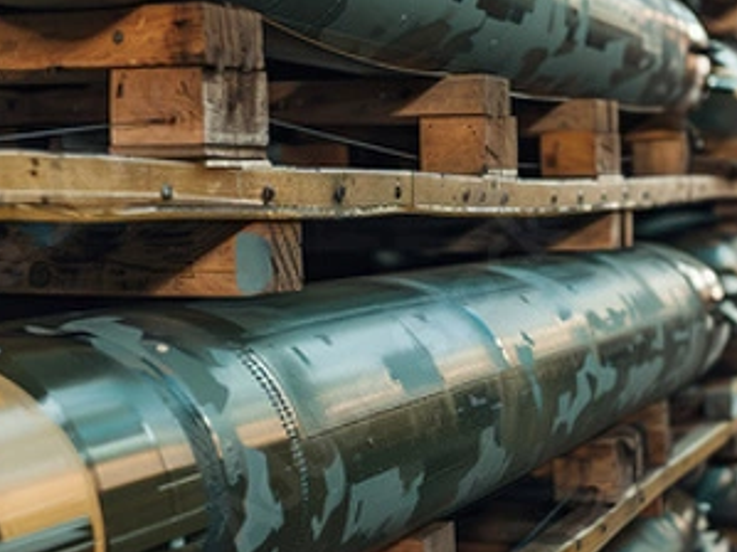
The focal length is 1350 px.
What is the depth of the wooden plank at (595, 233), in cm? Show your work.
Opposite edges: (547, 245), (633, 241)
Physical size ~ 24.7 cm
Size in the image = sqrt((633 - 547)**2 + (245 - 241)**2) = 86 px
Distance from the camera = focal length * physical size / size in the image = 1350 * 24.7 / 86 = 387.7 cm
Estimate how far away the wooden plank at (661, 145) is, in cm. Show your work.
Opposite edges: (625, 145), (690, 146)
Physical size ~ 21.9 cm
Size in the image = sqrt((690 - 625)**2 + (146 - 145)**2) = 65 px
Distance from the camera = focal length * physical size / size in the image = 1350 * 21.9 / 65 = 454.8 cm
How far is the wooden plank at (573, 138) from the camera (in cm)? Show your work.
Opposite edges: (527, 133), (619, 133)
Physical size ~ 24.8 cm
Size in the image = 619 - 527 = 92 px
Distance from the camera = focal length * physical size / size in the image = 1350 * 24.8 / 92 = 363.9 cm
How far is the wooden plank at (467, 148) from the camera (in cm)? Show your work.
Opposite edges: (419, 146), (518, 144)
Physical size ~ 21.3 cm
Size in the image = sqrt((518 - 419)**2 + (146 - 144)**2) = 99 px
Distance from the camera = focal length * physical size / size in the image = 1350 * 21.3 / 99 = 290.5 cm
